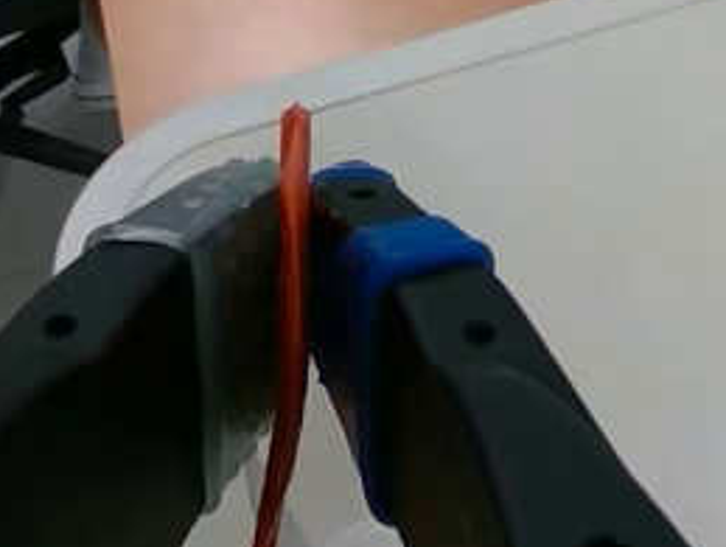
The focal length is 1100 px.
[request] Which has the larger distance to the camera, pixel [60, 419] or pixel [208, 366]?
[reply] Pixel [208, 366].
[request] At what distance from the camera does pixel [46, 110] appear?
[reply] Roughly 1563 millimeters.
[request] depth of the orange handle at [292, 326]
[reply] Roughly 121 millimeters.
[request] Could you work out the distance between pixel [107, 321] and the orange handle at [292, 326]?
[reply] Roughly 33 millimeters.
